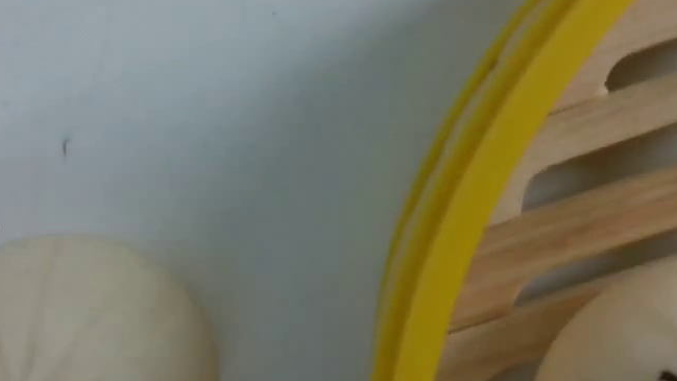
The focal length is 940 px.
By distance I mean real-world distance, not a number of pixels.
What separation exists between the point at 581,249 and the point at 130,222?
0.084m

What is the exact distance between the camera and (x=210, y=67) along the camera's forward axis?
174 millimetres

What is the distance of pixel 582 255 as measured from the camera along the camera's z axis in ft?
0.467

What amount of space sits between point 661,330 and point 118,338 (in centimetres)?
8.4

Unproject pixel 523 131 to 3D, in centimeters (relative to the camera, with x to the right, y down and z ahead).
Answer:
(2.2, -0.7, 11.0)

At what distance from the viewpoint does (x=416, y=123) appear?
0.565 ft

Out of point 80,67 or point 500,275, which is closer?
point 500,275

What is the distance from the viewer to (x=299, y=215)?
6.91 inches

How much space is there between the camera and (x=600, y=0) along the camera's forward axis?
0.350 ft

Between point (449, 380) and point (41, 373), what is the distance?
6.3 centimetres

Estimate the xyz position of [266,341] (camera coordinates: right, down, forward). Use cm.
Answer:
(-1.4, 2.9, 17.8)

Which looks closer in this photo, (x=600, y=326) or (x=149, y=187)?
(x=600, y=326)

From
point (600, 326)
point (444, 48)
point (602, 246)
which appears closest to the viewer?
point (600, 326)

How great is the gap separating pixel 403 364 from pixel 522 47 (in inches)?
1.62

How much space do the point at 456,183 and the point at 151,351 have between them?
6.6cm

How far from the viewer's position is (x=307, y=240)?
0.176 metres

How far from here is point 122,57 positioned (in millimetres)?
175

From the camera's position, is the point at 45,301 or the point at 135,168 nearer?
the point at 45,301

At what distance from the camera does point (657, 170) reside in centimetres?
14.0

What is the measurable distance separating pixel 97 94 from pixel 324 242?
49 millimetres

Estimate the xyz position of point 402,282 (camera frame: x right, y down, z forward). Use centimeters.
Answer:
(0.8, 1.2, 11.8)

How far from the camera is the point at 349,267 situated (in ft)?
0.576

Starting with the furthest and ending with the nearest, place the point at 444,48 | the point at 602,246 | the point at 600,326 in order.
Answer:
1. the point at 444,48
2. the point at 602,246
3. the point at 600,326
